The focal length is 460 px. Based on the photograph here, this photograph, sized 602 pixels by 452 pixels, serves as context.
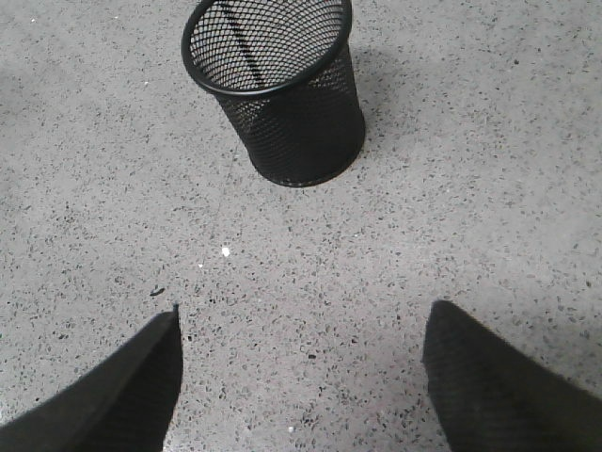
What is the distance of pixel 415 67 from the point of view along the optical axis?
0.320 m

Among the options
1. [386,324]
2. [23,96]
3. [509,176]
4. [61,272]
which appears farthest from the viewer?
[23,96]

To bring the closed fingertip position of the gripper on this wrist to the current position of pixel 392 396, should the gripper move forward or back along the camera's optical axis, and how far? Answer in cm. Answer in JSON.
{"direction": "forward", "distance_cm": 11.5}

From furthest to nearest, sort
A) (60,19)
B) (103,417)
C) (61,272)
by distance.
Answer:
(60,19), (61,272), (103,417)

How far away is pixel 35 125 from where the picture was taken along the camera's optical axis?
37.9 centimetres

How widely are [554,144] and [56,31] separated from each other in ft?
1.395

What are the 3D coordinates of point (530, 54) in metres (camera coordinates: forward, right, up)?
(0.302, 0.147, 0.105)

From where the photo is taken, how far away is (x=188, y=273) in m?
0.288

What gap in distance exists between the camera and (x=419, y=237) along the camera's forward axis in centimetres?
26.5

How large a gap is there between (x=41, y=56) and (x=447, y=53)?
0.349m

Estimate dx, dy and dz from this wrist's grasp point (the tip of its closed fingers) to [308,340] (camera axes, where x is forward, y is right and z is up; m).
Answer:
(0.137, 0.001, -0.036)

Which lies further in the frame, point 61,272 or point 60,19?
point 60,19

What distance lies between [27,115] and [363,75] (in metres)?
0.278

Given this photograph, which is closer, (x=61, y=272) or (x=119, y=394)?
(x=119, y=394)

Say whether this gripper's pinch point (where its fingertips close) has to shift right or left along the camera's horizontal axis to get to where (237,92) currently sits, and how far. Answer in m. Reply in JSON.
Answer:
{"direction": "left", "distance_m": 0.032}

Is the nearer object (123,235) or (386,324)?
(386,324)

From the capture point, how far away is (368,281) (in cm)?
26.1

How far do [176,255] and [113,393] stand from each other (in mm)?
223

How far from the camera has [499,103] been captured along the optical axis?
11.50 inches

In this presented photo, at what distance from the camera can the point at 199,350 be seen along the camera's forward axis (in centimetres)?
26.4

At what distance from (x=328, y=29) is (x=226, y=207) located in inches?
4.98

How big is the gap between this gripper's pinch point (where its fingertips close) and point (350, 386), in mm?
136

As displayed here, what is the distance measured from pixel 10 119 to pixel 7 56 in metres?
0.083

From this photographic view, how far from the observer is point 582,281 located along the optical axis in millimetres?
236

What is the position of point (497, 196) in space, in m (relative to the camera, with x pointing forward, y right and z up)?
(0.265, 0.110, 0.011)

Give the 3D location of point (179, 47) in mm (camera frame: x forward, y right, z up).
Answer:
(382, -103, 139)

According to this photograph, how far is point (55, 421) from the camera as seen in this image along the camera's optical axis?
0.230ft
